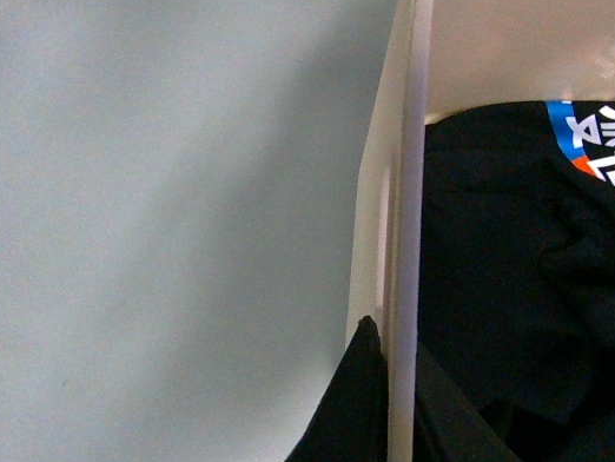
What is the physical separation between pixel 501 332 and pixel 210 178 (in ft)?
0.644

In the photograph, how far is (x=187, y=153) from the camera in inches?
12.12

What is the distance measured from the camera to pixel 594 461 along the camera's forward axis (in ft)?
0.675

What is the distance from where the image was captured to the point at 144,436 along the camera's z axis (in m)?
0.286

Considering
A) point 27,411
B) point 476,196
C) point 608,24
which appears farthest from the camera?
point 27,411

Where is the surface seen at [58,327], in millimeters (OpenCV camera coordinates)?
(-155, 60, 297)

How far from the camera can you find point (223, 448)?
284 mm

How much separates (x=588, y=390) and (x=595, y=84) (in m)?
0.155

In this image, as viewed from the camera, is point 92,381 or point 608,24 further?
point 92,381

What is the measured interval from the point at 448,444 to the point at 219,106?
282 mm

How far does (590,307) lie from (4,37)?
1.296 ft

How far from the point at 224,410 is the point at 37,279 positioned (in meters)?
0.144

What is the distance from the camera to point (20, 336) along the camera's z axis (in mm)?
297

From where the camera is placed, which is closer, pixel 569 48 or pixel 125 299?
pixel 569 48

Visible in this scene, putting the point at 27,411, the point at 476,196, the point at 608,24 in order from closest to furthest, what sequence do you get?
the point at 608,24
the point at 476,196
the point at 27,411

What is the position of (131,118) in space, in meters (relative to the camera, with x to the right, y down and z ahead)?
(-0.114, -0.073, 0.312)

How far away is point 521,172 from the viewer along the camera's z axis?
0.792ft

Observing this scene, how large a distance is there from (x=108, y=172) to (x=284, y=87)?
12.6 cm

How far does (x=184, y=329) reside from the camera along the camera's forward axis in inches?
11.55

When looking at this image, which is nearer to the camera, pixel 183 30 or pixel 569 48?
pixel 569 48

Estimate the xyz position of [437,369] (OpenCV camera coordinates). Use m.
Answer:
(0.023, 0.024, 0.080)

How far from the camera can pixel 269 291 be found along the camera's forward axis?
29.4 cm

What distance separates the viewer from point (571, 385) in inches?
8.97
